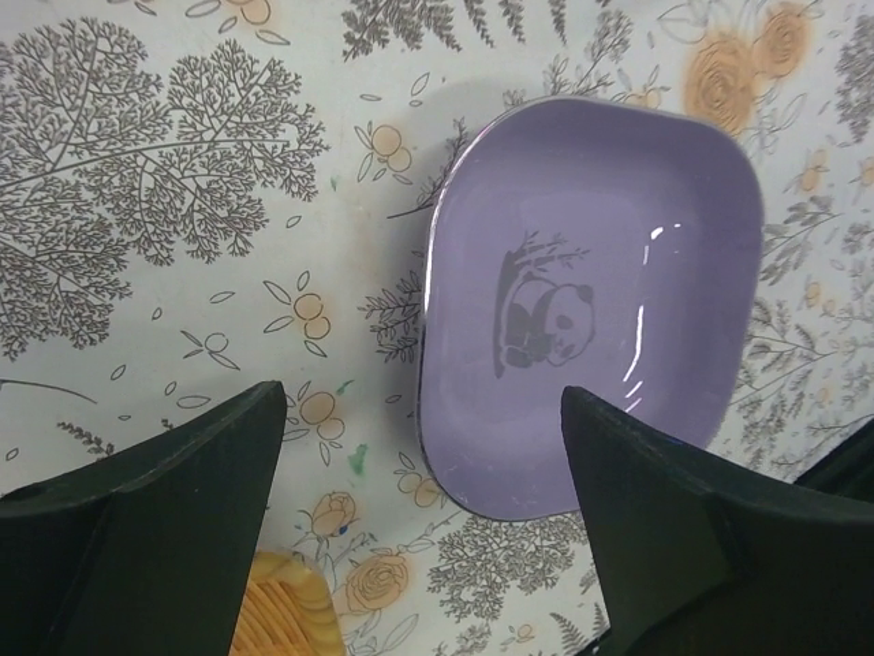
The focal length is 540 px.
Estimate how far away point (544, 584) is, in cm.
25.7
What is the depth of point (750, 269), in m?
0.21
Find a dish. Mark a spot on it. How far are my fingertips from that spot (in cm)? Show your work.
Where the fingertips would meet: at (421, 397), depth ~ 14.9 cm
Dish: at (596, 238), depth ~ 22.0 cm
Ahead = object depth - fingertip depth = 22.0 - 14.9 = 7.1 cm
Right of the fingertips ~ 7.1 cm
Down from the fingertips ~ -5.7 cm
Straight-line distance = sqrt(ahead**2 + right**2 + down**2) = sqrt(7.1**2 + 7.1**2 + (-5.7)**2) = 11.5 cm
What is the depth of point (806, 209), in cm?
26.7
